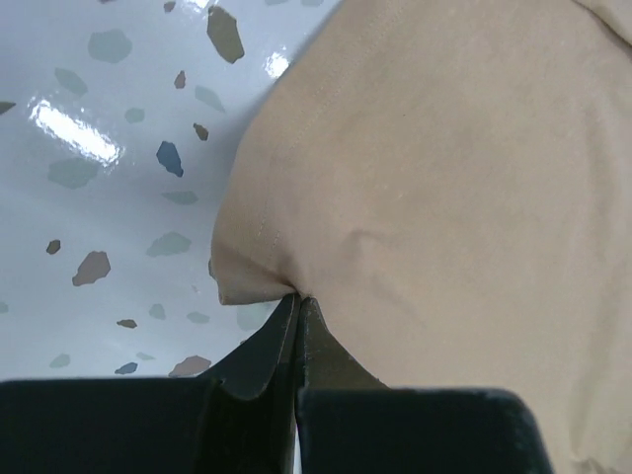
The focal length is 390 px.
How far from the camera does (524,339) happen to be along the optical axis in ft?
0.91

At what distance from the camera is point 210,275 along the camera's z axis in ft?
0.63

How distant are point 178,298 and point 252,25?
130 mm

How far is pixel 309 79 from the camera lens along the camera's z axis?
0.17m

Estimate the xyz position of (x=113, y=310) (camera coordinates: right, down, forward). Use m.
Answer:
(-0.101, 0.034, 0.185)

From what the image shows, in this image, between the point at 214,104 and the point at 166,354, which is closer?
the point at 214,104

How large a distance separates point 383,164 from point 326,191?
0.108 feet

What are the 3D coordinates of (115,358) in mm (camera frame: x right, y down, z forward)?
(-106, 61, 195)

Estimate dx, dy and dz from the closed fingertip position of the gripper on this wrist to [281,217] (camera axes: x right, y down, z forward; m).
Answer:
(-0.011, -0.035, 0.035)

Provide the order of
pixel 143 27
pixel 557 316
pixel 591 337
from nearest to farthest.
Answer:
pixel 143 27 → pixel 557 316 → pixel 591 337

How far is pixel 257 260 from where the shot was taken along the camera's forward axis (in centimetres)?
18.7

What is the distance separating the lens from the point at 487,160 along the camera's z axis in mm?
213

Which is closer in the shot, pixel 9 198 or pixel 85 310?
pixel 9 198

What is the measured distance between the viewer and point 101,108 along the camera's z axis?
0.15 m

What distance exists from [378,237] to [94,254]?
0.14m

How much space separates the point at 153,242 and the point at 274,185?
62 millimetres

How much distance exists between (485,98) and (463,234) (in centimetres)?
7.6

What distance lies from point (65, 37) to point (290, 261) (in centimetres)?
12.6

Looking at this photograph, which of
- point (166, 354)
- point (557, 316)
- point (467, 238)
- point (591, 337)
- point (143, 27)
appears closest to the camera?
point (143, 27)

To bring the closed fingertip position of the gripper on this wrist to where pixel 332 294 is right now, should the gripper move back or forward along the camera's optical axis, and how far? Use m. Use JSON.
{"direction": "forward", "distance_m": 0.060}

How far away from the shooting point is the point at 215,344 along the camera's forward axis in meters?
0.21

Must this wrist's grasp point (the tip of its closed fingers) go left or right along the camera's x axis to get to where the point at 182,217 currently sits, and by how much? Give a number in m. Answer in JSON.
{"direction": "left", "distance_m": 0.057}

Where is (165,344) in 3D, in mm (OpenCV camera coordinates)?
(-82, 54, 200)

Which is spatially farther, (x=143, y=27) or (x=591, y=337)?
(x=591, y=337)

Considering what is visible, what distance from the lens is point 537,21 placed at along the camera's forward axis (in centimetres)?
19.1

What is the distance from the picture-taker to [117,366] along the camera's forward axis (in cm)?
19.7

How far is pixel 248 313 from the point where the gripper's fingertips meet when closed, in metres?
0.07
